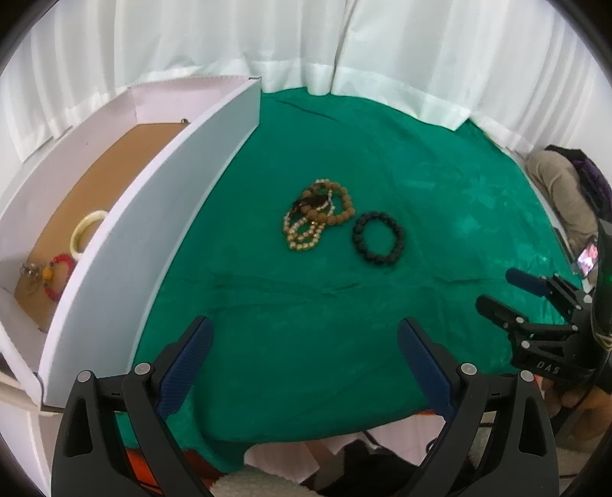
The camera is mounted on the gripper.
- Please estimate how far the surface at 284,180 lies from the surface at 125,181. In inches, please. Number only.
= 9.9
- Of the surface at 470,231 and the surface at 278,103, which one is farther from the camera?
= surface at 278,103
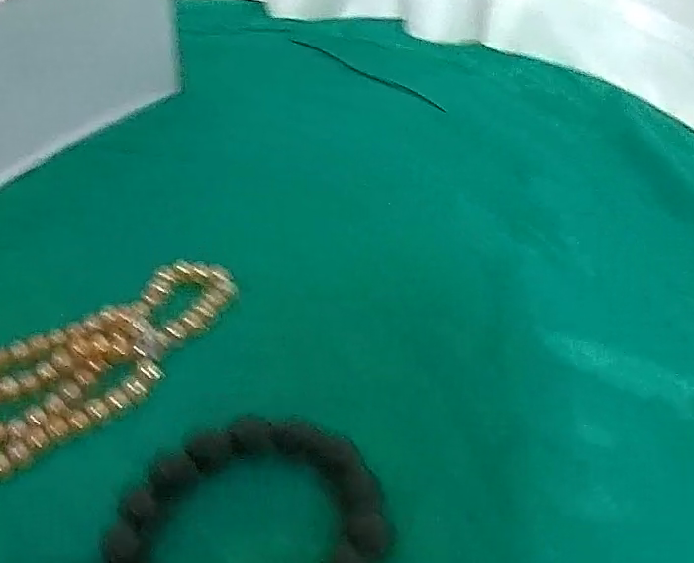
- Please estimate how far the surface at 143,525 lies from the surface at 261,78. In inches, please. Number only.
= 12.6
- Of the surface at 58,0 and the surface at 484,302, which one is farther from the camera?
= surface at 58,0
